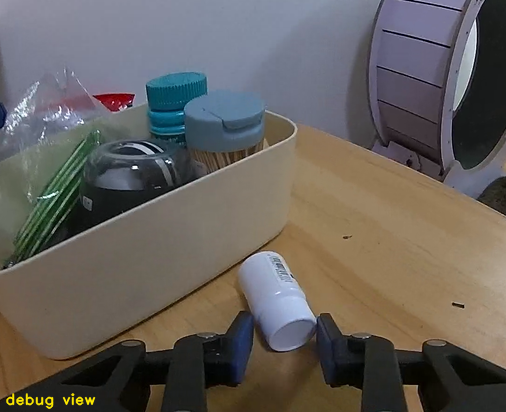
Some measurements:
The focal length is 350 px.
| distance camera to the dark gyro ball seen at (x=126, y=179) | 17.3 centimeters. |
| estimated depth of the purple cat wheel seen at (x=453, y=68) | 71.5 centimeters. |
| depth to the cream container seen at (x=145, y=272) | 14.9 centimeters. |
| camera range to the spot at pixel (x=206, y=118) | 18.5 centimeters. |
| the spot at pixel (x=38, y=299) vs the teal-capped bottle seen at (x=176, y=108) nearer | The spot at pixel (x=38, y=299). |
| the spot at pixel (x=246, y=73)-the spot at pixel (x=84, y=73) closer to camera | The spot at pixel (x=84, y=73). |
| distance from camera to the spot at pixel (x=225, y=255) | 18.5 centimeters. |
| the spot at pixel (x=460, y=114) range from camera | 128.9 centimeters. |
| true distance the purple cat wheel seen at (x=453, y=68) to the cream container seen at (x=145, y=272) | 87.0 centimeters. |
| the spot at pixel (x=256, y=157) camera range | 16.4 centimeters. |
